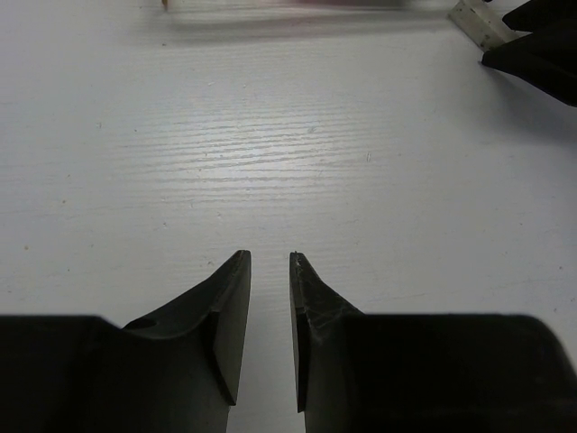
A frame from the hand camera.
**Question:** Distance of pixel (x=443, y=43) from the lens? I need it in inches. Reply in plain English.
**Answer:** Pixel (x=443, y=43) appears at a camera distance of 11.3in.

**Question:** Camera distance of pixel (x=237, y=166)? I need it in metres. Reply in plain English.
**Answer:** The range from the camera to pixel (x=237, y=166) is 0.259m.

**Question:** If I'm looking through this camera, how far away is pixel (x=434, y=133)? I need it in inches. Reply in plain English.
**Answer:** Along the camera's viewing axis, pixel (x=434, y=133) is 11.1in out.

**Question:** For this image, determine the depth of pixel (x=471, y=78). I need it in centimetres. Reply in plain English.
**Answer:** Pixel (x=471, y=78) sits 28.9cm from the camera.

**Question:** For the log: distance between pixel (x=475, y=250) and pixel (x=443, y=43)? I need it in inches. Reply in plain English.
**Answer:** A straight line from pixel (x=475, y=250) to pixel (x=443, y=43) would be 6.7in long.

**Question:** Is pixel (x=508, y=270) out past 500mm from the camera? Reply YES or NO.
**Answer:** NO

